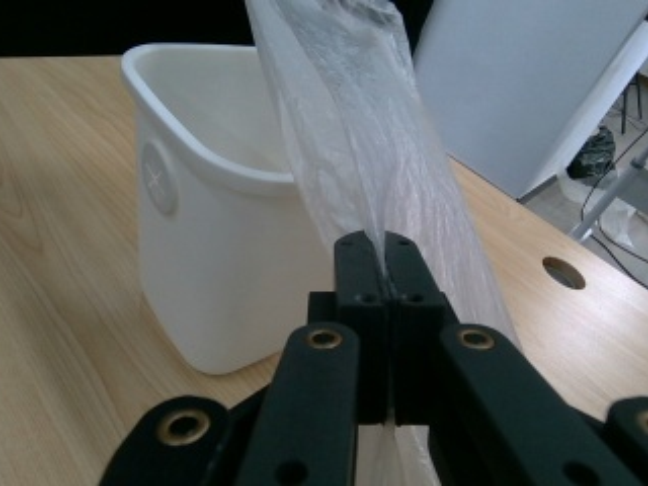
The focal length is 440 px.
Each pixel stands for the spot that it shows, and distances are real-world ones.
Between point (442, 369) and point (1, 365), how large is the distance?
26.2 centimetres

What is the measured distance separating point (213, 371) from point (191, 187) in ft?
0.421

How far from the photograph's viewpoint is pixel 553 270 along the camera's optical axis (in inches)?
18.52

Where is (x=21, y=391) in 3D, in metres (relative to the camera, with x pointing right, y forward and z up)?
(-0.159, 0.232, -0.078)

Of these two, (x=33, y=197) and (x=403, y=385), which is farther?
(x=33, y=197)

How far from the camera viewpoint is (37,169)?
0.361 meters

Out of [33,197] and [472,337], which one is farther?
[33,197]

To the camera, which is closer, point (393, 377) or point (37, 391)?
point (393, 377)

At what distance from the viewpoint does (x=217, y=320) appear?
22.6 centimetres

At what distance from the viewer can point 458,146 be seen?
194.0 cm

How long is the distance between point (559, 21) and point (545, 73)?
17.9 cm

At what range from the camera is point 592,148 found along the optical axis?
2258 mm

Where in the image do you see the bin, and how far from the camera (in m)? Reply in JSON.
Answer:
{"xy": [199, 274], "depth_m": 0.209}

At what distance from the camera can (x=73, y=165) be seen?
14.89 inches

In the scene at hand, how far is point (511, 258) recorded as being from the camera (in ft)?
1.517

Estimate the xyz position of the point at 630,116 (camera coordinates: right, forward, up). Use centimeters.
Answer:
(249.0, 349.3, 102.7)

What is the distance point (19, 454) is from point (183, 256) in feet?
0.403

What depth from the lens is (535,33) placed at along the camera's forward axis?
1592 mm
